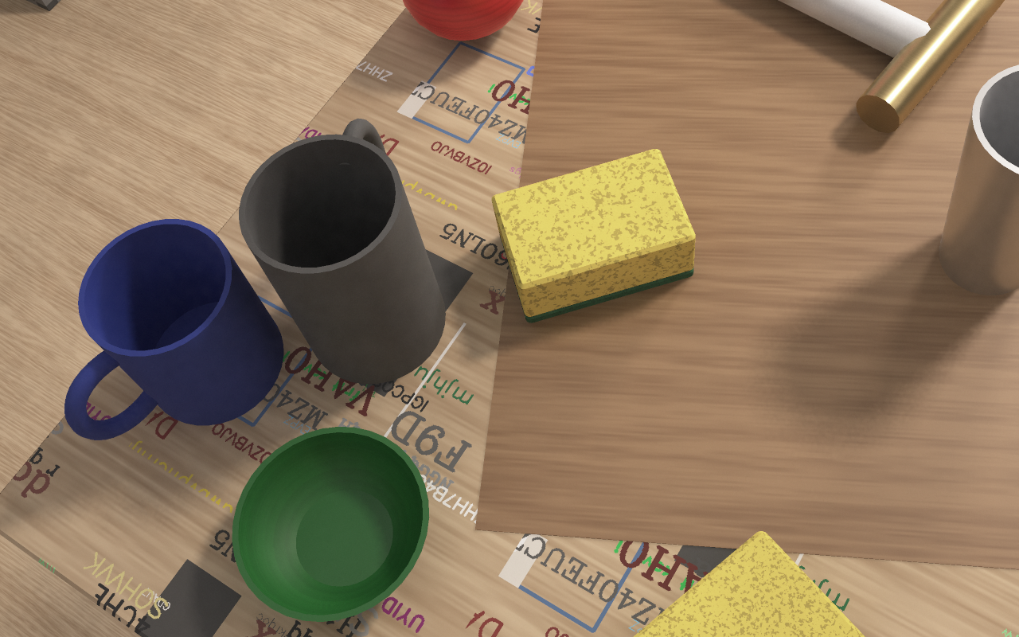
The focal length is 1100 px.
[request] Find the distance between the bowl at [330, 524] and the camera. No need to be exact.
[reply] I'd estimate 21 in.
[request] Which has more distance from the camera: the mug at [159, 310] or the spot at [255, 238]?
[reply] The mug at [159, 310] is the more distant one.
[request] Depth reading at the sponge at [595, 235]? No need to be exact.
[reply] Maybe 22 in.
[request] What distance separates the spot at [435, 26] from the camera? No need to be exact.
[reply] I'd say 26 in.
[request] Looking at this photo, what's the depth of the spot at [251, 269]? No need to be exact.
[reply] It's about 25 in away.
